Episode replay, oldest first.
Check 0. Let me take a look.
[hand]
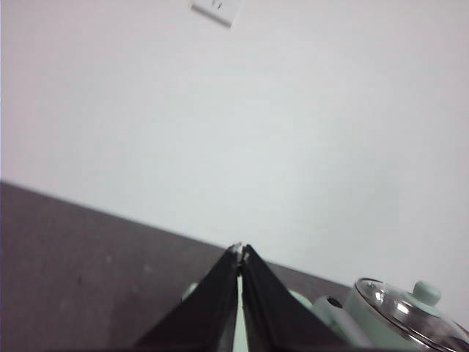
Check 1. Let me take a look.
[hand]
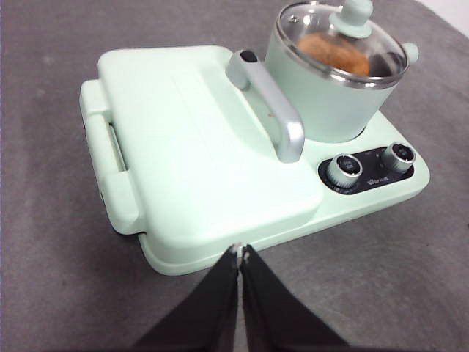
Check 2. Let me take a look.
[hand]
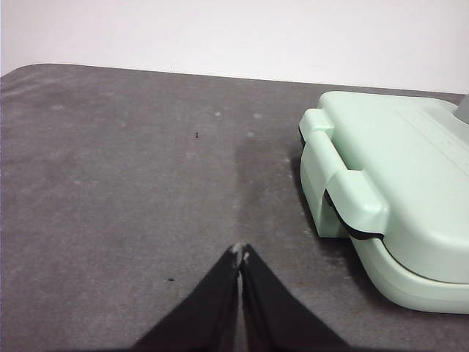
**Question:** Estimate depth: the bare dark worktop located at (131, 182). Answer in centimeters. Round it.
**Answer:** Close to 35cm.

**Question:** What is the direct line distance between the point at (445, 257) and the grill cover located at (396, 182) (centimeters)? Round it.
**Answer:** Estimated: 6cm.

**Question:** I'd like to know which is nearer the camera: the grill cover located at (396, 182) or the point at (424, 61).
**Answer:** Looks like the grill cover located at (396, 182).

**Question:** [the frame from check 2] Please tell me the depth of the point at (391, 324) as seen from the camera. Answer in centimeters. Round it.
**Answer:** It's 24cm away.

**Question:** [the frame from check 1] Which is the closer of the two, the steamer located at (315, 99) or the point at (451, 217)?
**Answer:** The steamer located at (315, 99), by the look of it.

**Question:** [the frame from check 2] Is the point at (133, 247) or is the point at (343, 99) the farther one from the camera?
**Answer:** The more distant is the point at (343, 99).

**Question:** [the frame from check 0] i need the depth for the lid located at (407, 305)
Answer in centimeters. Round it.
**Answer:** Roughly 43cm.

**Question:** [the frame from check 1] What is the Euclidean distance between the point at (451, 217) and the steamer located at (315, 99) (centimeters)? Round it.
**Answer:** 26cm or so.

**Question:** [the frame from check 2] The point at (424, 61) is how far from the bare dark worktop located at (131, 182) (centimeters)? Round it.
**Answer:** 66cm or so.

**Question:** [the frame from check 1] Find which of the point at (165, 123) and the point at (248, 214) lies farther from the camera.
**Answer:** The point at (165, 123) is the farther one.

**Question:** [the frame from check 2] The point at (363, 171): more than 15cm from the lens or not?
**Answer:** Yes.

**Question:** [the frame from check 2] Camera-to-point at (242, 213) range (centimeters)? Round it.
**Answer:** Around 32cm.

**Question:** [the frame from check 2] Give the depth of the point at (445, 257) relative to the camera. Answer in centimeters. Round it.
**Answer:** Looks like 19cm.

